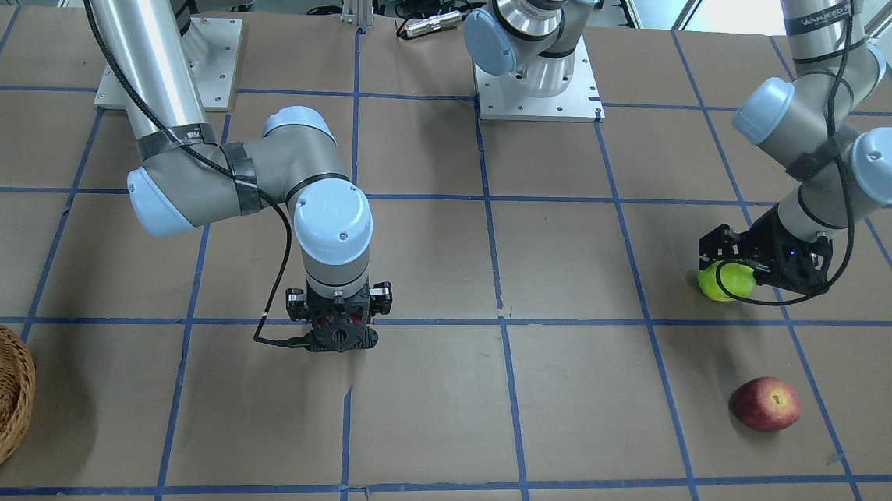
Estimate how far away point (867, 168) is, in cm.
59.2
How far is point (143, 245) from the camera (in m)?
0.903
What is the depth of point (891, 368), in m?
0.859
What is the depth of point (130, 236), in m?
0.908
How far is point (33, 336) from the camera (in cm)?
81.7
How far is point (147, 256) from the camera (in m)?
0.897
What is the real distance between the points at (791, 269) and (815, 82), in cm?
23.1
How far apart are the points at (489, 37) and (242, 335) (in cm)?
61.8
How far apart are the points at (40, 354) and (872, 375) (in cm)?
126.7
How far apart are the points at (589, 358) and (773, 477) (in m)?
0.288
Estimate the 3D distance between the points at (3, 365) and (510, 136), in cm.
91.2
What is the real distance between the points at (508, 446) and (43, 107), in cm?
103.4
